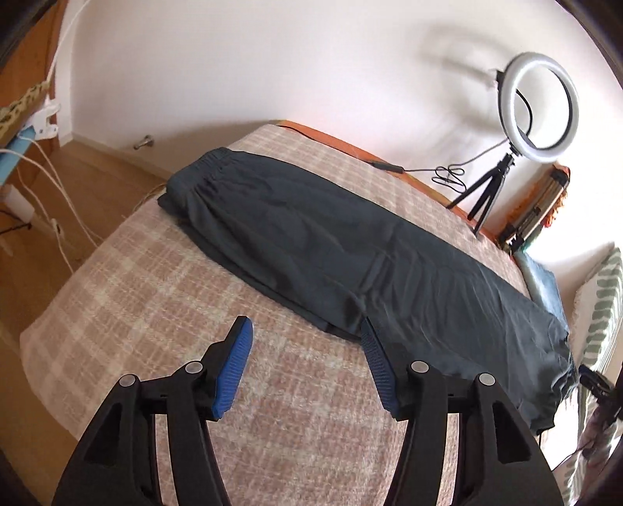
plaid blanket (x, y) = (164, 311)
